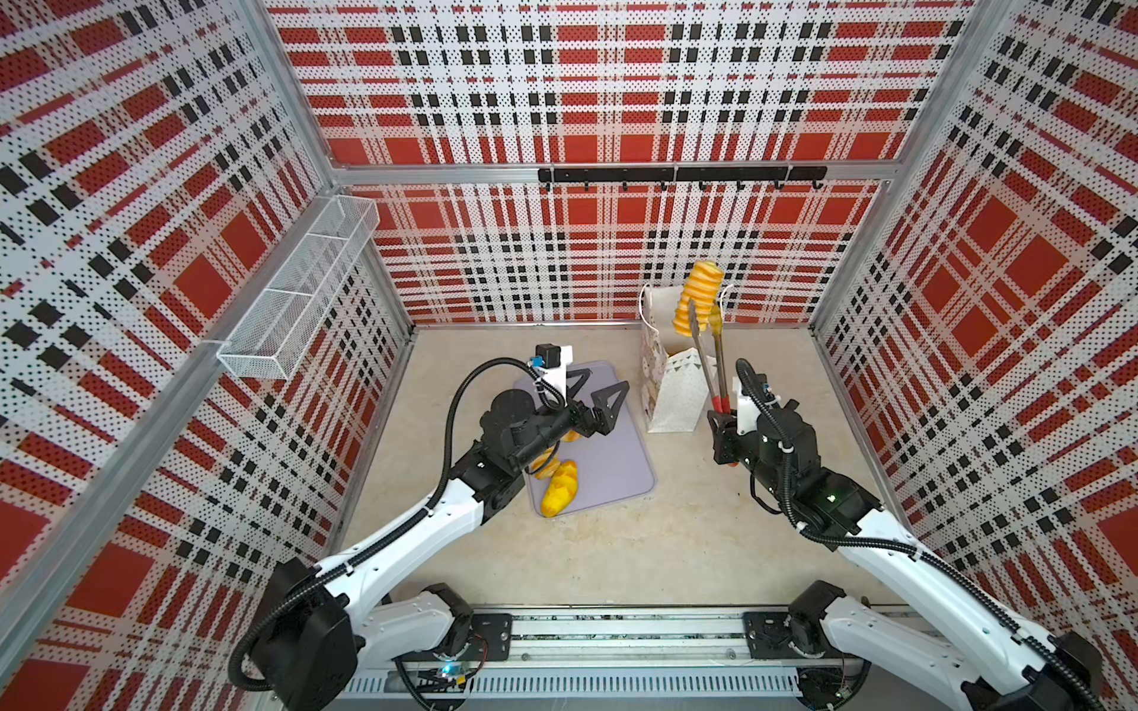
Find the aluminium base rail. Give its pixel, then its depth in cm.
(560, 659), 74.1 cm
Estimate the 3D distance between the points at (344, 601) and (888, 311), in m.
1.119
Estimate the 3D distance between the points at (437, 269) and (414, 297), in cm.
12.1
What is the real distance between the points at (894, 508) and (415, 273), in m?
1.266
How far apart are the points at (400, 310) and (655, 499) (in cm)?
84.9
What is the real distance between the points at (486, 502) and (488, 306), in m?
0.798
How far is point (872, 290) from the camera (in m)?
1.037
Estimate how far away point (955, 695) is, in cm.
46.6
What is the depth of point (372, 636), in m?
0.490
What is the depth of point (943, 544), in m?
0.838
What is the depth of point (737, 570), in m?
0.833
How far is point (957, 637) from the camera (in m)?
0.441
